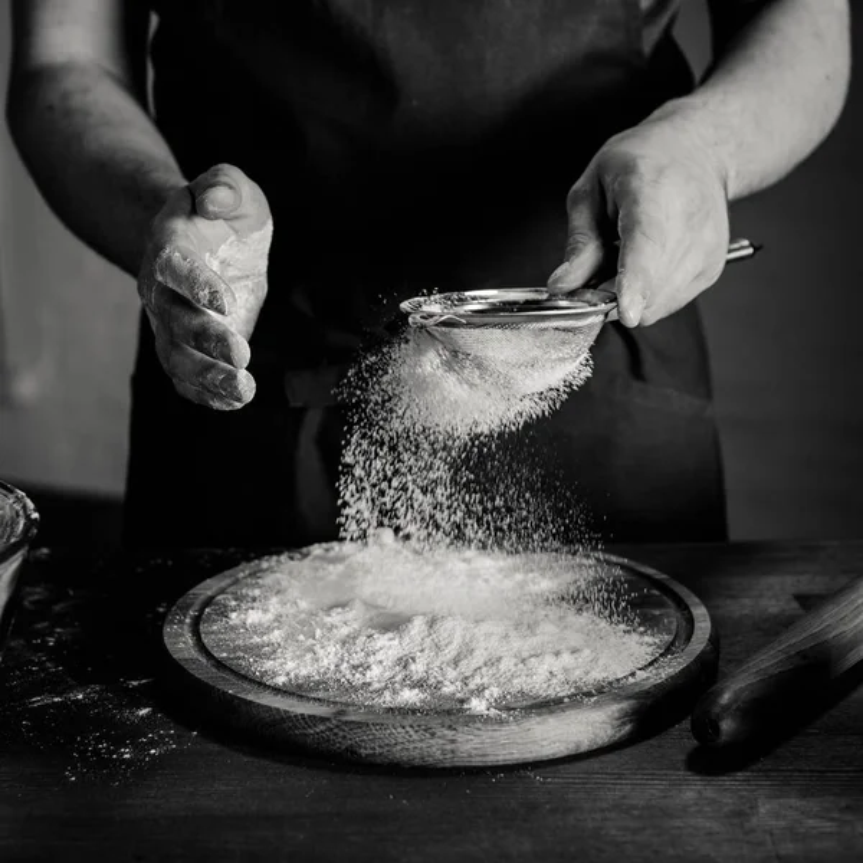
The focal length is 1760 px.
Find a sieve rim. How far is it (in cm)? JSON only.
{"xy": [508, 308], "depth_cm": 97.6}
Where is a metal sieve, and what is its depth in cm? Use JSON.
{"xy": [524, 317], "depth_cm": 92.4}
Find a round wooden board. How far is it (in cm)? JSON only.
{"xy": [449, 725], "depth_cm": 78.5}
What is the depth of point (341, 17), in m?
1.134
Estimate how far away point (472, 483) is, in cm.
115.2
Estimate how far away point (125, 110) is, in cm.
117.0
